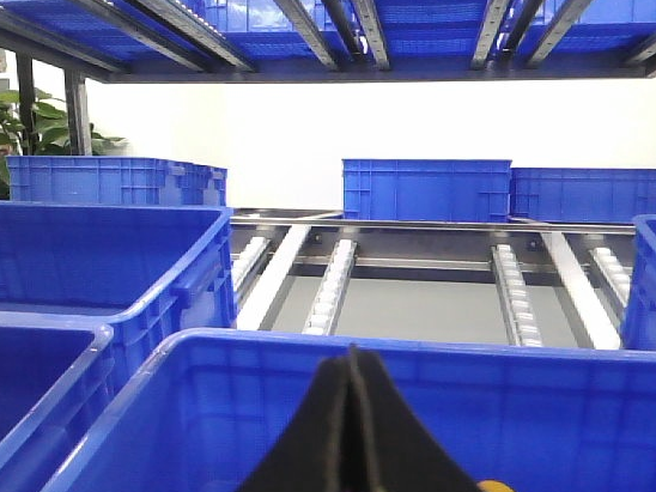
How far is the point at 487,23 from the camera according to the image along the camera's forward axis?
4.907 feet

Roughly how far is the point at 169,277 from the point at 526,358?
36.5 cm

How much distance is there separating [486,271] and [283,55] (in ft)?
4.04

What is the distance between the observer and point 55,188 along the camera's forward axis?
161.7cm

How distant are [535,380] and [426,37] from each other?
149.1 cm

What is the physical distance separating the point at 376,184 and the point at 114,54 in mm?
1128

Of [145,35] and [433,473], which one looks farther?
[145,35]

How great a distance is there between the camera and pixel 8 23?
62.37 inches

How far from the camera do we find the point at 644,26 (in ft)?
5.16

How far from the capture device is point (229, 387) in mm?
523

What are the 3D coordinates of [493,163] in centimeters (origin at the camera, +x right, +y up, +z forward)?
(41.5, 20.7, 146.7)

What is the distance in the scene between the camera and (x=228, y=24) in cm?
175.0

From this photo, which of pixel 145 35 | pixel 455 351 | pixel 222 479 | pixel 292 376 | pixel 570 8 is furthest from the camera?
pixel 145 35

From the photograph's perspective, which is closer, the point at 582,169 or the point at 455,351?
the point at 455,351

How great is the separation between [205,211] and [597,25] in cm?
128.3

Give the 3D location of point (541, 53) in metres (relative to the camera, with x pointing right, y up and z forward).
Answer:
(0.635, 0.572, 1.745)

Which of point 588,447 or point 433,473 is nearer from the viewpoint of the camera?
point 433,473

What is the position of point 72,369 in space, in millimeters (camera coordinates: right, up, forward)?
(-199, -96, 468)

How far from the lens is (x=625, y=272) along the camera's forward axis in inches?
42.03

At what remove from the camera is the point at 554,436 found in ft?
1.60

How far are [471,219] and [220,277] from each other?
877 mm

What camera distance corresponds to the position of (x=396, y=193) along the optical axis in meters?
1.52

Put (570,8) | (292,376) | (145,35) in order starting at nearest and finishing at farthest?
(292,376) < (570,8) < (145,35)
